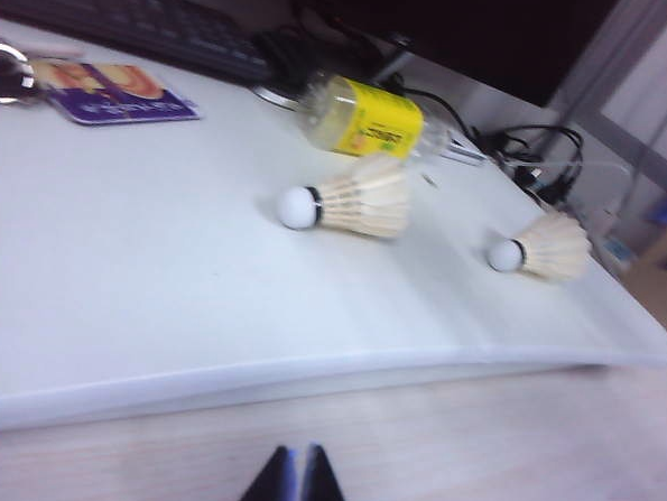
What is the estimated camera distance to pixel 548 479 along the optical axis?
35.2cm

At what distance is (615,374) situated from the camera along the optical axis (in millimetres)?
517

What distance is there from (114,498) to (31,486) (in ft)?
0.107

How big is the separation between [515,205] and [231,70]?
0.357 meters

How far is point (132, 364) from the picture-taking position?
20.7cm

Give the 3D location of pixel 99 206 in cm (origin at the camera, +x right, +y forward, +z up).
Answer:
(-12.1, 27.1, 2.3)

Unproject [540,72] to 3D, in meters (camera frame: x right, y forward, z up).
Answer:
(0.273, 0.665, 0.234)

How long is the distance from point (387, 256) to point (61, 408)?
234 mm

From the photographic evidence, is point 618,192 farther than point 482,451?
Yes

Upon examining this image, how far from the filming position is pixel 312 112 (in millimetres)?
464

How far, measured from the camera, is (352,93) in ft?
1.457

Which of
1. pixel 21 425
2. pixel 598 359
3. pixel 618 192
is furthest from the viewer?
pixel 618 192

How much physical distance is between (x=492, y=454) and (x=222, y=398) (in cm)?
19.7

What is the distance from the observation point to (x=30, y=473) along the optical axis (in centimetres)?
21.4

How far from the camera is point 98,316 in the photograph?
8.57 inches

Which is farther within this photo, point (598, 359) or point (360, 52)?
point (360, 52)

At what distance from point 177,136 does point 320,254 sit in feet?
0.440

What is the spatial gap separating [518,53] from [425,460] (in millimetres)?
520

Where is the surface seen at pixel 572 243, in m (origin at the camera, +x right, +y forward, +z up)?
(0.216, 0.454, 0.006)

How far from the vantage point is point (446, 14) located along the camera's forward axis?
1.822 ft

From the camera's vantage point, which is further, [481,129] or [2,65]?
[481,129]

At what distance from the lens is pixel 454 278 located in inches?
15.37

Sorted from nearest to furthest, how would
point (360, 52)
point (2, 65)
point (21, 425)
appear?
point (21, 425)
point (2, 65)
point (360, 52)
